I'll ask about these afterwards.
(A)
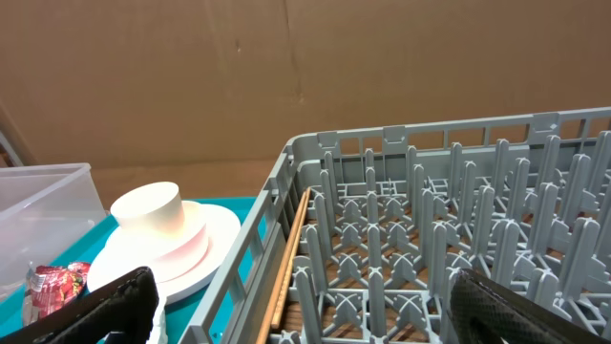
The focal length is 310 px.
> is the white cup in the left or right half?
left
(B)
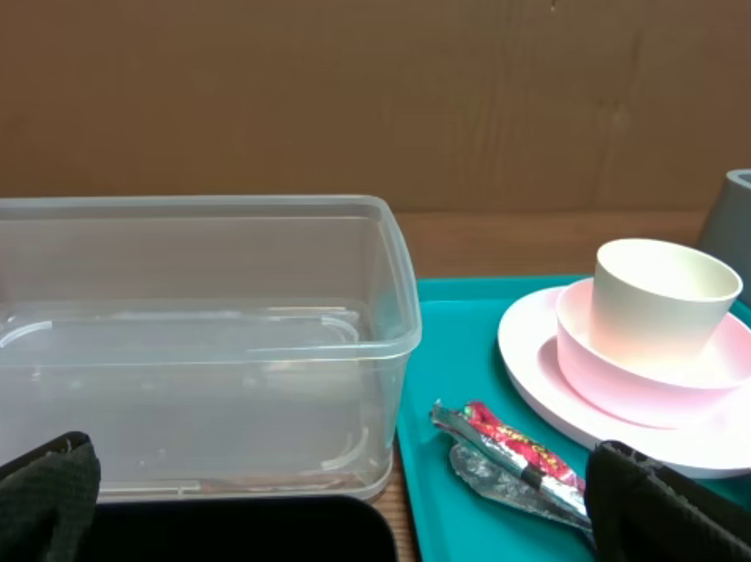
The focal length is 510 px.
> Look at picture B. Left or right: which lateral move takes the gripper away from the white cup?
left
